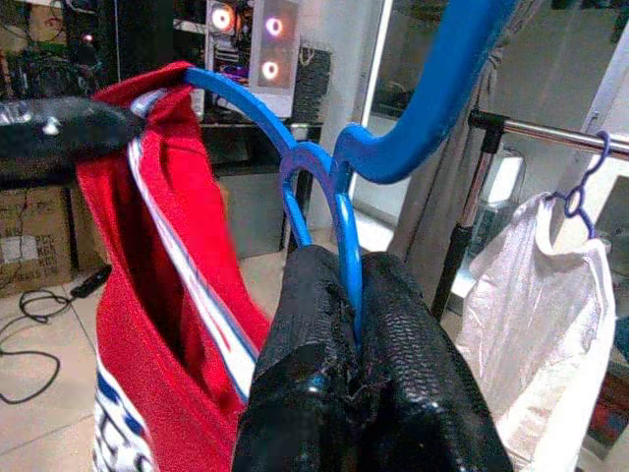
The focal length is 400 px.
Order the spot at (28, 142) and the spot at (48, 71) by distance to the camera: which is closest?
=> The spot at (28, 142).
Less than 0.1 m from the camera: is that where the spot at (205, 267) is? (yes/no)
=> No.
Distance from the spot at (205, 267) to the spot at (607, 100), in m?
=> 1.438 m.
how far away is the spot at (5, 81) from the camera in this shot
Give it in m.
=> 1.177 m.
